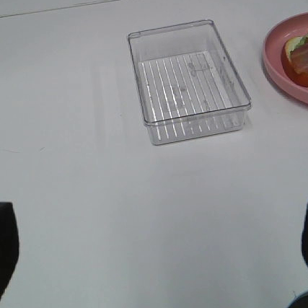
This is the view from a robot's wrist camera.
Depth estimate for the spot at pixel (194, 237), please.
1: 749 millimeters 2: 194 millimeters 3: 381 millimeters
3: 381 millimeters
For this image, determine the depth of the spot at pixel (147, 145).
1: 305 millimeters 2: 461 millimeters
2: 461 millimeters
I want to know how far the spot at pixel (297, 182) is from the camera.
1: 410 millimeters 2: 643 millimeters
1: 410 millimeters
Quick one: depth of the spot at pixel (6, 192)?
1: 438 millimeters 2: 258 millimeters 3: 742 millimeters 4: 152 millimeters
1: 438 millimeters
